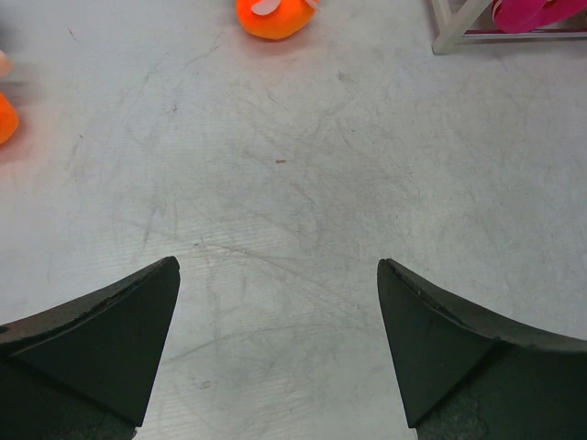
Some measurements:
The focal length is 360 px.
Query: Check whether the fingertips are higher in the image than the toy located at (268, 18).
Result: No.
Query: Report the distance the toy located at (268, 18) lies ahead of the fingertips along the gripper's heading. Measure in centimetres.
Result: 30.2 cm.
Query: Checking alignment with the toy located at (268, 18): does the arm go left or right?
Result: Left.
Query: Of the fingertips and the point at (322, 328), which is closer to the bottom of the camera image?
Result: The point at (322, 328).
